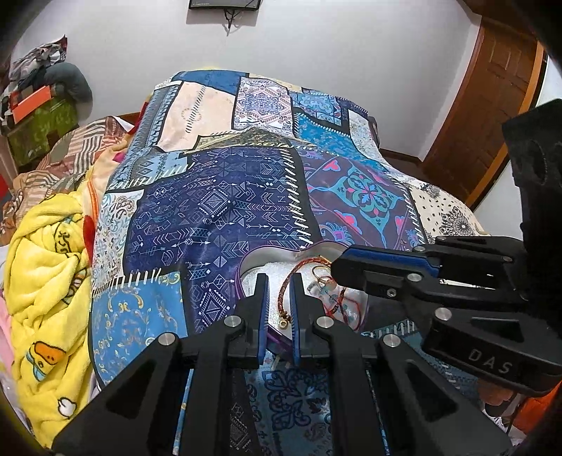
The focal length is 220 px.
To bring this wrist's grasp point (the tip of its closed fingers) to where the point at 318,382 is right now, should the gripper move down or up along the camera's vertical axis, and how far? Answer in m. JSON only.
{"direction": "down", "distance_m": 0.076}

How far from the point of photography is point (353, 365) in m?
0.06

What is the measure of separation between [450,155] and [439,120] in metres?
0.40

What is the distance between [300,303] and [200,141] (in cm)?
40.8

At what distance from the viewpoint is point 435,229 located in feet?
0.98

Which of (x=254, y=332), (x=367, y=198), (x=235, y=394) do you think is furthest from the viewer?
(x=367, y=198)

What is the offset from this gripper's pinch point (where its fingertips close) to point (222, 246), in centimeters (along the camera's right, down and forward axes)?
(-5.3, -1.7, 5.9)

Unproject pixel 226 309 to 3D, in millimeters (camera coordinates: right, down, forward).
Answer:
(-44, 65, 157)

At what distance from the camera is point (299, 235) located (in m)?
0.21

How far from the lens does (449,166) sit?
150.8 centimetres

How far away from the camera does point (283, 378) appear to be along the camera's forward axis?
0.407 feet

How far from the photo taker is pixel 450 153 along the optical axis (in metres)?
1.48

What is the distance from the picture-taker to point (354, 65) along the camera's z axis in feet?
3.74

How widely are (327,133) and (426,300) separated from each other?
630mm

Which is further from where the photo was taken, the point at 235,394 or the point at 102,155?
the point at 102,155

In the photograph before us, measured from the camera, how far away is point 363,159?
0.57 meters

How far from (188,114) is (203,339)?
0.52 m

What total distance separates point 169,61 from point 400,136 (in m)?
2.00

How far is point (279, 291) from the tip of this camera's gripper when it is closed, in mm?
16

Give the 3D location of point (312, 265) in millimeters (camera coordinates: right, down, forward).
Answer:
(24, 31, 168)

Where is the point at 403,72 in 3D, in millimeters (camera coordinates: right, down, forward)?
(964, -1223, 1183)

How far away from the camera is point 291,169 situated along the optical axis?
26.5cm

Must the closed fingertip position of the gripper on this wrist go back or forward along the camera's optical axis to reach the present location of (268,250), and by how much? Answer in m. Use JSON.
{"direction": "forward", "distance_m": 0.034}

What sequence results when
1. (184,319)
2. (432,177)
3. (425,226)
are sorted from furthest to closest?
1. (432,177)
2. (425,226)
3. (184,319)

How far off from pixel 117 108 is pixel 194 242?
153.2 centimetres

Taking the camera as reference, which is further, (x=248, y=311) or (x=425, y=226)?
(x=425, y=226)

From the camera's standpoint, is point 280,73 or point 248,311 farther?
point 280,73
